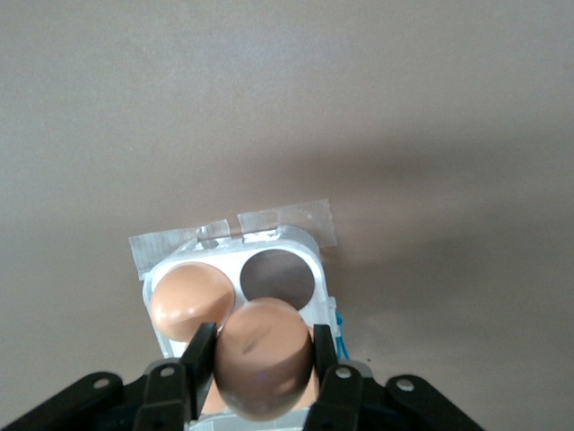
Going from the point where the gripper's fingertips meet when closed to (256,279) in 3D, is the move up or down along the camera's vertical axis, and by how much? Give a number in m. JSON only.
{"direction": "up", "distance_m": 0.024}

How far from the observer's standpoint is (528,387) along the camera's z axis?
0.234 meters

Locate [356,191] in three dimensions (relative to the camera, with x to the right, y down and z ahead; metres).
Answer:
(0.040, -0.015, 0.206)

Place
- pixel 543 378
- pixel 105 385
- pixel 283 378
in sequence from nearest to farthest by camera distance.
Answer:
pixel 105 385
pixel 283 378
pixel 543 378

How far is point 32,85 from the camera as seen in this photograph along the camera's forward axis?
7.96 inches

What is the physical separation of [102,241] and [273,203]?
0.117 meters

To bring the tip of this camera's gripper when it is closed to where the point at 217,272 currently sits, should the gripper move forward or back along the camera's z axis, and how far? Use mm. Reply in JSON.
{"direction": "forward", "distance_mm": 28}

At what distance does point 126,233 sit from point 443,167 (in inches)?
7.84

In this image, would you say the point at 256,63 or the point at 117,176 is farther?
the point at 117,176

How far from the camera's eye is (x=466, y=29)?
179 millimetres

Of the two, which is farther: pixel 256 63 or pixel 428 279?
pixel 428 279

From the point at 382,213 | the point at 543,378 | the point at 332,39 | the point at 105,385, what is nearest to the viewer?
the point at 105,385

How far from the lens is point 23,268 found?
0.773 feet

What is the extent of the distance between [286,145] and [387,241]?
8.4 centimetres

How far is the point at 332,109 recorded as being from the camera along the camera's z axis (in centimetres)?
19.5

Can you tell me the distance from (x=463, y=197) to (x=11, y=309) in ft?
1.026

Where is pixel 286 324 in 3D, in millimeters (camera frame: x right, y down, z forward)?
(-1, 45, 145)

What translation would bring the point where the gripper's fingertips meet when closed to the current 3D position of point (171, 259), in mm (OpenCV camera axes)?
(-54, -36, 27)

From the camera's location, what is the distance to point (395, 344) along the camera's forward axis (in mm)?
232

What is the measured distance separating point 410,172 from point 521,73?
3.00 inches

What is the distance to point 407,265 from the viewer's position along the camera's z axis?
217mm

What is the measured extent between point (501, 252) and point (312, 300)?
0.396 feet

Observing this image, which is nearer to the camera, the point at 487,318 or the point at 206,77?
the point at 206,77

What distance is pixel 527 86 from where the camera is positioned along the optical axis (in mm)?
185

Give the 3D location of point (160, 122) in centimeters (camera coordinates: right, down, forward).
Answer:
(-7.5, -5.5, 20.3)

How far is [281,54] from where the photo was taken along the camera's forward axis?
189mm

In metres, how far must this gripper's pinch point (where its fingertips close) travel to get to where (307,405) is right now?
0.040
